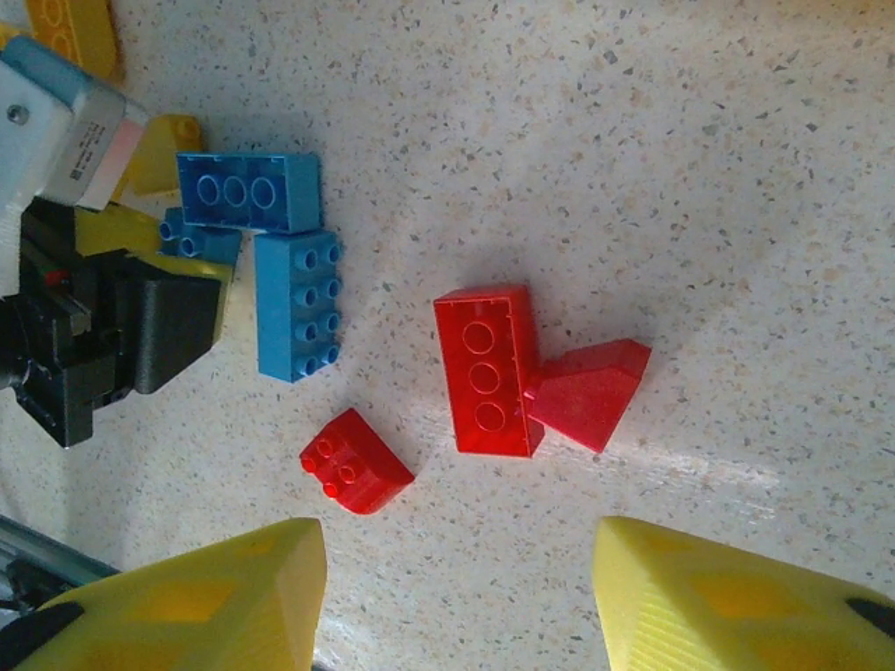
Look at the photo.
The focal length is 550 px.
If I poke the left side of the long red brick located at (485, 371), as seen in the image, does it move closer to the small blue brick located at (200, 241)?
no
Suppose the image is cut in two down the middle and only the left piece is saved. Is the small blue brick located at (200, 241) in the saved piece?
yes
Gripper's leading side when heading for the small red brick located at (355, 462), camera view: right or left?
left
